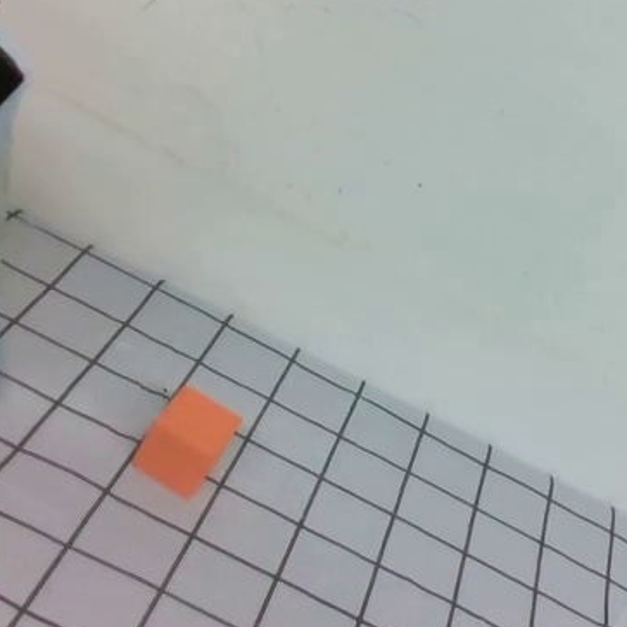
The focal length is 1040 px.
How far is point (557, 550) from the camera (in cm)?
56.1
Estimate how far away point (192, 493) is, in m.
0.464
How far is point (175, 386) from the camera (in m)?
0.508
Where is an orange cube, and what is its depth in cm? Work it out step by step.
Location: (183, 444)
Endpoints: (160, 481), (212, 399)
Size in pixels = √((212 − 160)² + (481 − 399)²) = 97 px
True size ≈ 4.1 cm
Depth = focal length × true size / size in pixels = 1040 × 4.1 / 97 = 44.0 cm
